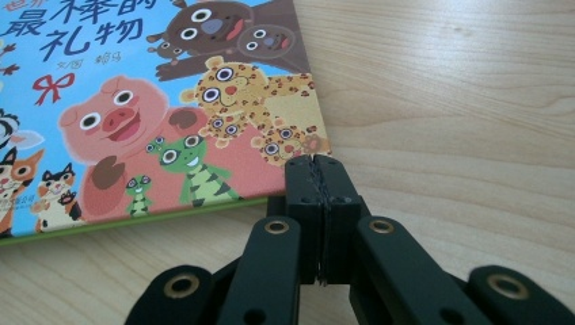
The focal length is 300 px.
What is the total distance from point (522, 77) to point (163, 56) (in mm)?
184

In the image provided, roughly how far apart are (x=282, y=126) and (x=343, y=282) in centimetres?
6.0

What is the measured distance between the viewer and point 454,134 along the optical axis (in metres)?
0.134

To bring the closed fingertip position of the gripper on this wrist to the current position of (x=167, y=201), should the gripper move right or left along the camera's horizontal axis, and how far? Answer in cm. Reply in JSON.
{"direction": "left", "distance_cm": 4.8}

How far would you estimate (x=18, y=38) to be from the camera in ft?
0.585

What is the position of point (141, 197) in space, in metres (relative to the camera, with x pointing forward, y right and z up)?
(0.098, -0.048, -0.012)

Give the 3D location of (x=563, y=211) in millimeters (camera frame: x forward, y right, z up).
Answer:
(111, 105, -19)

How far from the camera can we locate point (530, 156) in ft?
0.407

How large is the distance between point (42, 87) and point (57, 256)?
0.286 ft

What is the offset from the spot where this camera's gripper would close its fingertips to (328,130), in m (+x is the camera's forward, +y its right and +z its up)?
(0.031, 0.012, 0.022)

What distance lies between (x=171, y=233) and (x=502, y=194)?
137 millimetres

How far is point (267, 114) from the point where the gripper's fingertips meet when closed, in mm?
31

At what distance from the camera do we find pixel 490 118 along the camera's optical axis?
13.6 cm

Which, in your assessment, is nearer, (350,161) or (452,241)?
(452,241)

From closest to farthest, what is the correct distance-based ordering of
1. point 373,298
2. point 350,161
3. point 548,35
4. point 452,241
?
point 373,298, point 452,241, point 350,161, point 548,35

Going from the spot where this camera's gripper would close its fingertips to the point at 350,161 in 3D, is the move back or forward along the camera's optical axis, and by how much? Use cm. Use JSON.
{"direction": "forward", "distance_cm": 2.1}

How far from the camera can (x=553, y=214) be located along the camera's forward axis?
0.363 feet

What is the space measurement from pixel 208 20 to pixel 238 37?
2.4 centimetres

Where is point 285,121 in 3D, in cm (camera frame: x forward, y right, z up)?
(11.4, -0.1, 1.6)

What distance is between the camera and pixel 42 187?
10.5 centimetres

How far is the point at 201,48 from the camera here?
0.516 ft

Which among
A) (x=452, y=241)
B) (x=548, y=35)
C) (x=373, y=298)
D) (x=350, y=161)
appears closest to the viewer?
(x=373, y=298)

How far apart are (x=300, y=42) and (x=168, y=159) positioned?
0.298 ft

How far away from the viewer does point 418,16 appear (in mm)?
178

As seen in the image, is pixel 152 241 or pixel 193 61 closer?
pixel 152 241

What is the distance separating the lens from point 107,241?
0.127m

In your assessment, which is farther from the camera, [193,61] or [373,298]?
[193,61]
